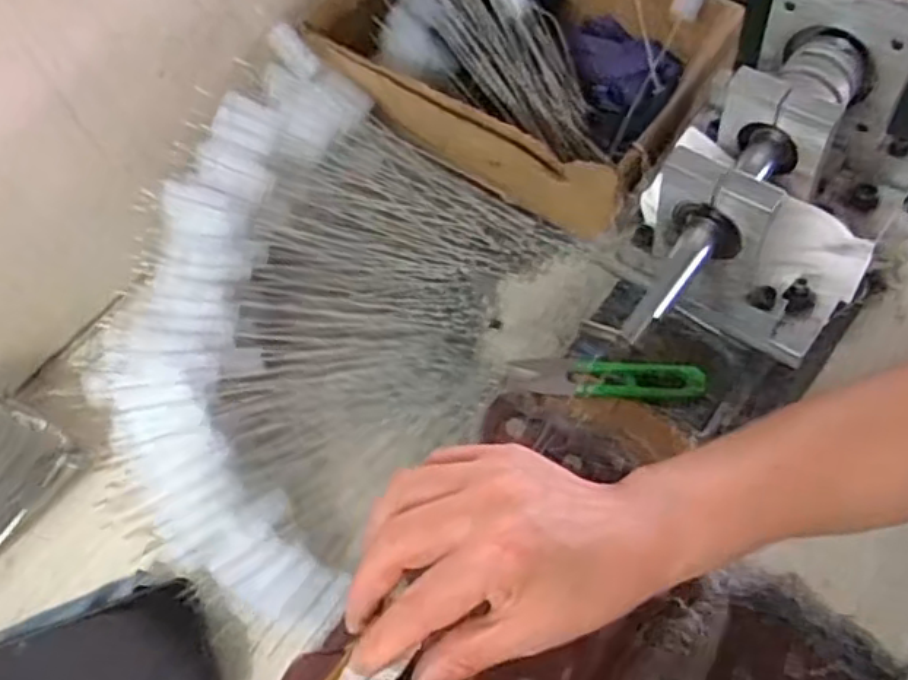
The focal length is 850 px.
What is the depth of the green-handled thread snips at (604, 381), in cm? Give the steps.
Edges: (503, 373), (706, 386)
Actual size ≈ 12.3 cm
Size in pixels = √((706 - 503)² + (386 - 373)²) = 203 px
Distance = focal length × actual size / size in pixels = 850 × 12.3 / 203 = 51.5 cm
